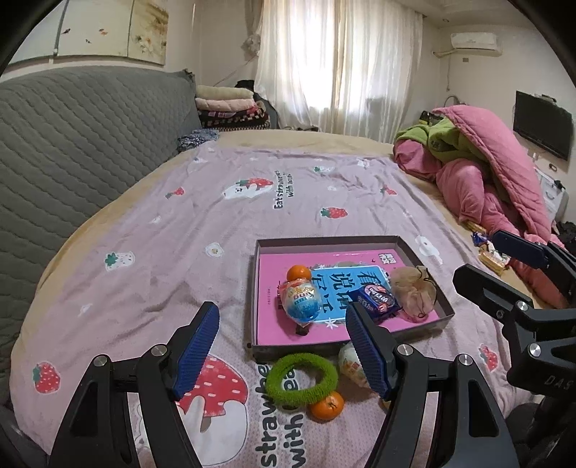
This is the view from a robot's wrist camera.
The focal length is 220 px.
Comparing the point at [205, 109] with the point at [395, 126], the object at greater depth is the point at [395, 126].
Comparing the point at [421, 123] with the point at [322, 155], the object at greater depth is the point at [421, 123].
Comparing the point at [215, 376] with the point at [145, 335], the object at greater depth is the point at [145, 335].
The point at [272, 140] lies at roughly 1.28 m from the camera.
